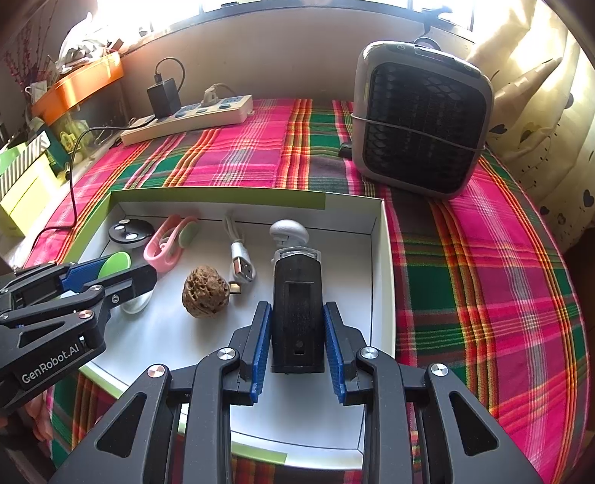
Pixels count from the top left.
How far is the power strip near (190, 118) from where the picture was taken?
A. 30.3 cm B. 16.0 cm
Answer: A
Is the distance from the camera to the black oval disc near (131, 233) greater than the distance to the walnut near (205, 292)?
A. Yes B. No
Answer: A
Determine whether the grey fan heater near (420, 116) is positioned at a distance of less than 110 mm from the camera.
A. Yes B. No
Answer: B
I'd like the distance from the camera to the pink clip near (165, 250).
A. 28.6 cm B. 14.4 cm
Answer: B
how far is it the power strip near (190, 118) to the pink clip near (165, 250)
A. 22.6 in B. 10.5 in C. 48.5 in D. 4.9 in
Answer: B
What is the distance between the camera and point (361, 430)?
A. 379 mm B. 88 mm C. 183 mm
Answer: B
